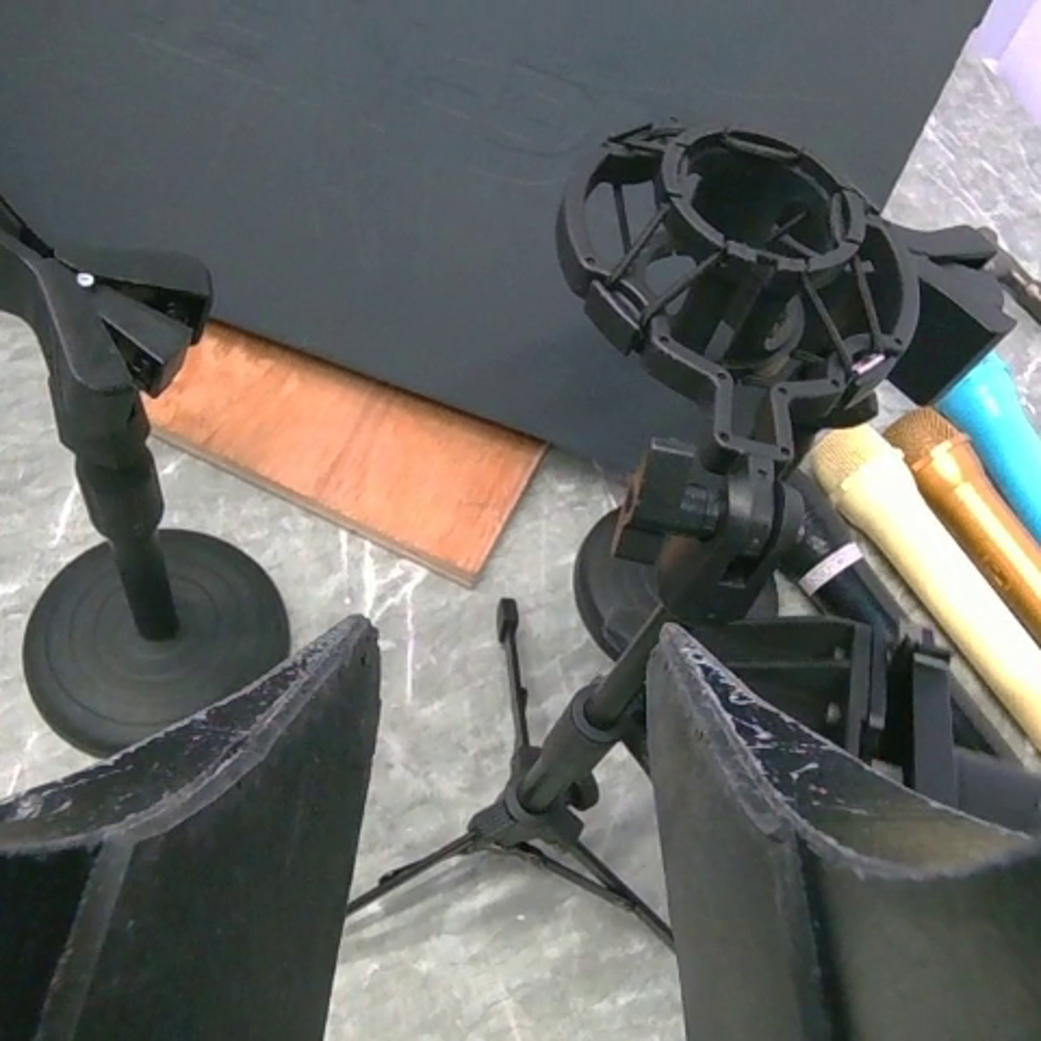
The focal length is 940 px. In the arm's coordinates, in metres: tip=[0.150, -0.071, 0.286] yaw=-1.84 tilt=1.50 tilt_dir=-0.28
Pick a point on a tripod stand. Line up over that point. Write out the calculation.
Tripod stand: at (714, 469)
Going straight down, the gripper lands at: (361, 955)
Error right in the picture ≈ 0.042 m
Error up in the picture ≈ 0.049 m
Picture right, in the arm's axes = (cos(yaw), sin(yaw)) = (cos(-1.84), sin(-1.84)) = (-0.266, -0.964)
Picture up, in the arm's axes = (-sin(yaw), cos(yaw)) = (0.964, -0.266)
Move = error right * picture right + error up * picture up = 0.042 * (-0.266, -0.964) + 0.049 * (0.964, -0.266) = (0.036, -0.054) m
Target = tip + move = (0.150, -0.071) + (0.036, -0.054) = (0.186, -0.125) m
Distance to move = sqrt(0.036^2 + (-0.054)^2) = 0.065 m
Lined up already (within 0.02 m)? 0.065 >= 0.02, so no
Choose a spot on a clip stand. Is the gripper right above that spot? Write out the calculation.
Clip stand: at (126, 469)
Going straight down, the gripper lands at: (361, 955)
Error right in the picture ≈ -0.101 m
Error up in the picture ≈ 0.109 m
Picture right, in the arm's axes = (cos(yaw), sin(yaw)) = (cos(-1.84), sin(-1.84)) = (-0.266, -0.964)
Picture up, in the arm's axes = (-sin(yaw), cos(yaw)) = (0.964, -0.266)
Move = error right * picture right + error up * picture up = -0.101 * (-0.266, -0.964) + 0.109 * (0.964, -0.266) = (0.132, 0.068) m
Target = tip + move = (0.150, -0.071) + (0.132, 0.068) = (0.282, -0.003) m
Distance to move = sqrt(0.132^2 + 0.068^2) = 0.148 m
Lined up (within 0.02 m)? 0.148 >= 0.02, so no
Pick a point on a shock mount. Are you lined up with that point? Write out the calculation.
Shock mount: at (721, 350)
Going straight down, the gripper lands at: (361, 955)
Error right in the picture ≈ 0.051 m
Error up in the picture ≈ 0.094 m
Picture right, in the arm's axes = (cos(yaw), sin(yaw)) = (cos(-1.84), sin(-1.84)) = (-0.266, -0.964)
Picture up, in the arm's axes = (-sin(yaw), cos(yaw)) = (0.964, -0.266)
Move = error right * picture right + error up * picture up = 0.051 * (-0.266, -0.964) + 0.094 * (0.964, -0.266) = (0.077, -0.074) m
Target = tip + move = (0.150, -0.071) + (0.077, -0.074) = (0.227, -0.145) m
Distance to move = sqrt(0.077^2 + (-0.074)^2) = 0.107 m
Lined up (within 0.02 m)? 0.107 >= 0.02, so no
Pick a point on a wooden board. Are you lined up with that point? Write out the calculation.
Wooden board: at (341, 447)
Going straight down, the gripper lands at: (361, 955)
Error right in the picture ≈ -0.041 m
Error up in the picture ≈ 0.237 m
Picture right, in the arm's axes = (cos(yaw), sin(yaw)) = (cos(-1.84), sin(-1.84)) = (-0.266, -0.964)
Picture up, in the arm's axes = (-sin(yaw), cos(yaw)) = (0.964, -0.266)
Move = error right * picture right + error up * picture up = -0.041 * (-0.266, -0.964) + 0.237 * (0.964, -0.266) = (0.239, -0.024) m
Target = tip + move = (0.150, -0.071) + (0.239, -0.024) = (0.389, -0.095) m
Distance to move = sqrt(0.239^2 + (-0.024)^2) = 0.240 m
Lined up (within 0.02 m)? 0.240 >= 0.02, so no
